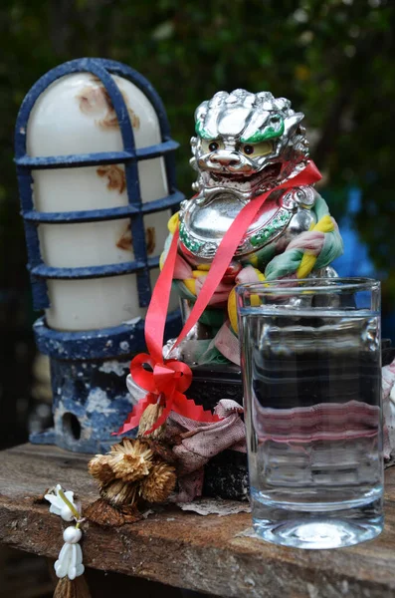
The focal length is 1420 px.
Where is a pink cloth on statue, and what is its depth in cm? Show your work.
Position in the image: (203, 445)
Opposite edges: (175, 500), (235, 401)
Size in pixels = √((235 − 175)² + (500 − 401)²) = 116 px
Physical size ≈ 5.7 cm
Distance from the camera = focal length × physical size / size in pixels = 1420 × 5.7 / 116 = 69.8 cm
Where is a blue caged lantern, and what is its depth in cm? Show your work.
Position in the image: (93, 235)
Opposite edges: (90, 450), (96, 59)
Size in pixels = √((96 − 90)² + (450 − 59)²) = 391 px
Physical size ≈ 23.2 cm
Distance from the camera = focal length × physical size / size in pixels = 1420 × 23.2 / 391 = 84.3 cm
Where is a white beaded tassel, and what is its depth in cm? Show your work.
Position in the image: (70, 547)
Opposite edges: (59, 484), (74, 597)
Size in pixels = √((74 − 59)² + (597 − 484)²) = 114 px
Physical size ≈ 5.5 cm
Distance from the camera = focal length × physical size / size in pixels = 1420 × 5.5 / 114 = 68.5 cm
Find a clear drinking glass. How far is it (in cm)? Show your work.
Position in the image: (312, 410)
Opposite edges: (306, 280), (320, 547)
Size in pixels = √((320 − 306)² + (547 − 280)²) = 267 px
Physical size ≈ 11.9 cm
Distance from the camera = focal length × physical size / size in pixels = 1420 × 11.9 / 267 = 63.3 cm
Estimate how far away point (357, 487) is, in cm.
63.0
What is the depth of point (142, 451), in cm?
69.0
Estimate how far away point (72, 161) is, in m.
0.817
